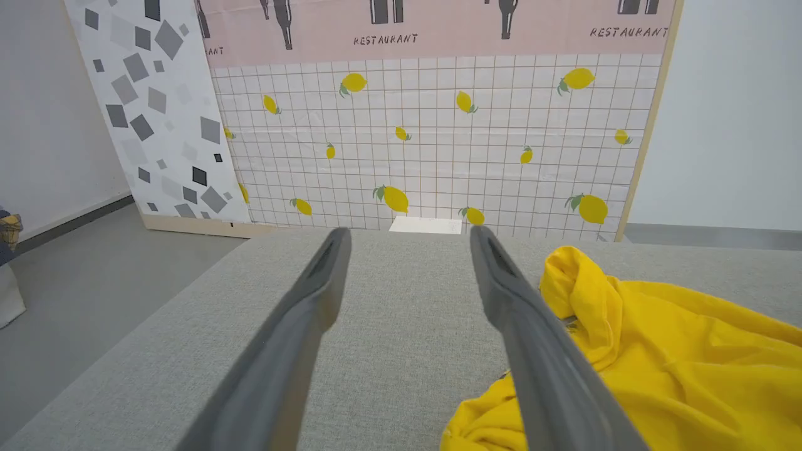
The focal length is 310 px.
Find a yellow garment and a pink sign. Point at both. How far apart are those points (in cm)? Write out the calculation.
Yellow garment: pixel (647, 317), depth: about 24.2 cm
Pink sign: pixel (260, 32), depth: about 84.2 cm
Difference in the image plane: about 84.2 cm
Depth difference = 84.2 - 24.2 = 60.0 cm
Total distance = sqrt(difference in the image plane^2 + depth difference^2) = sqrt(84.2^2 + 60.0^2) = 103.4 cm
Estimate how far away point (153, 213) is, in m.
1.221
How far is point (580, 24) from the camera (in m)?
0.701
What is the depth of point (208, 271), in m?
0.438
